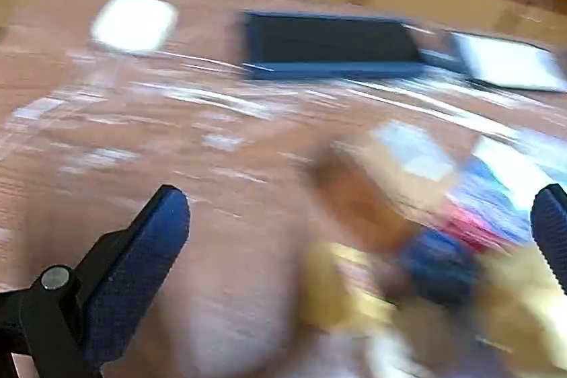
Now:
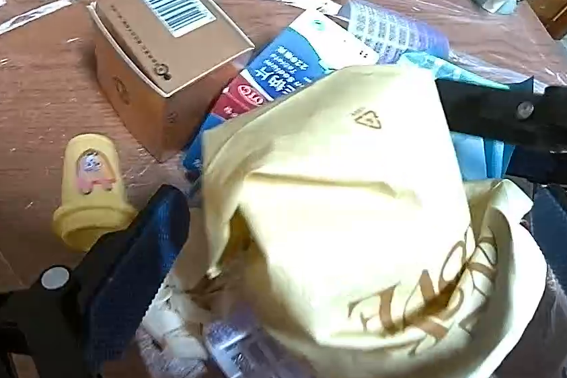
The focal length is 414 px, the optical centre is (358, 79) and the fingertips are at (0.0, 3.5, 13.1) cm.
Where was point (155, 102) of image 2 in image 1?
[396, 222]
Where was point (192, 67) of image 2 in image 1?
[422, 196]
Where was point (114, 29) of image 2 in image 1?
[361, 166]
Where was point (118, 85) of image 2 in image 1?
[357, 206]
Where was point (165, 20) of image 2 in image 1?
[397, 157]
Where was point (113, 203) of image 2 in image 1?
[382, 304]
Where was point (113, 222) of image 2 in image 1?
[384, 318]
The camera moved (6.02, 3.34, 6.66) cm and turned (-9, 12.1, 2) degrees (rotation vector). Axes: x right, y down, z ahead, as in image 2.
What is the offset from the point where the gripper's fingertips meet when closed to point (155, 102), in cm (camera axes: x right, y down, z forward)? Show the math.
Match in image 1: (396, 222)
Lens distortion: too large to triangulate
Depth by eye ≈ 14.5 cm
Right of the camera ≈ -7.8 cm
Down from the camera ≈ 0.9 cm
From the fingertips = (right, down, depth) - fingertips = (-7.8, 0.9, 14.5) - (0.0, 3.5, 13.1) = (-7.8, -2.6, 1.4) cm
Is that point where the fingertips would close? no
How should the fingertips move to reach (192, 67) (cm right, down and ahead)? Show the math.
Match in image 1: (422, 196)
Lens distortion: too large to triangulate
Depth by eye ≈ 14.9 cm
Right of the camera ≈ -6.3 cm
Down from the camera ≈ -0.4 cm
From the fingertips = (right, down, depth) - fingertips = (-6.3, -0.4, 14.9) - (0.0, 3.5, 13.1) = (-6.3, -3.9, 1.8) cm
Is that point where the fingertips would close? no
